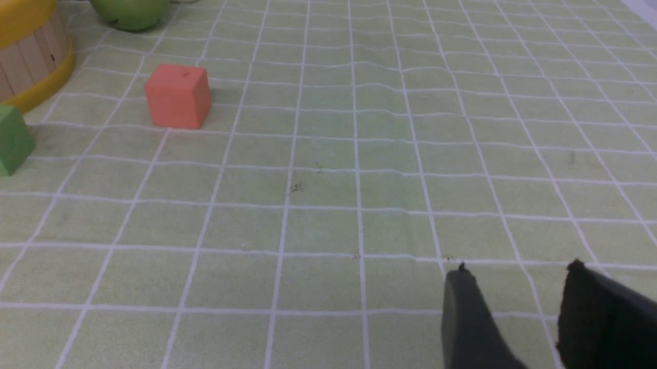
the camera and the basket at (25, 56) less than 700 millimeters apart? yes
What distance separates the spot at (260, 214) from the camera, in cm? 29.0 centimeters
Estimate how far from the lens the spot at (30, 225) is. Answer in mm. 273 millimeters
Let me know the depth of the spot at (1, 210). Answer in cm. 27.9 centimeters
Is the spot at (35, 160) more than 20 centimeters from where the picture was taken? yes
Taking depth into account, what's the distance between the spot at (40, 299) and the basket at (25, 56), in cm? 19.9 centimeters
